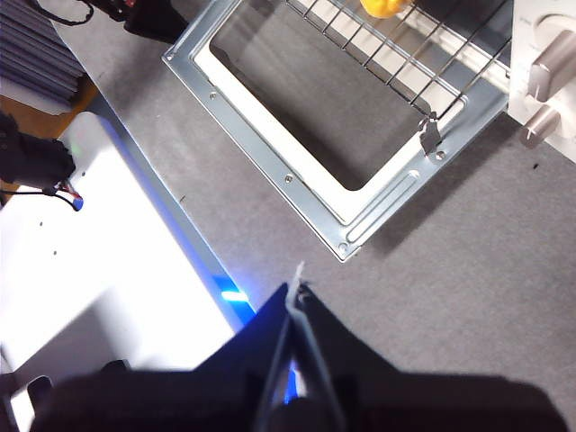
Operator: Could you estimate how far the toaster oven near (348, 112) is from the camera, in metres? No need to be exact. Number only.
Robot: 0.37
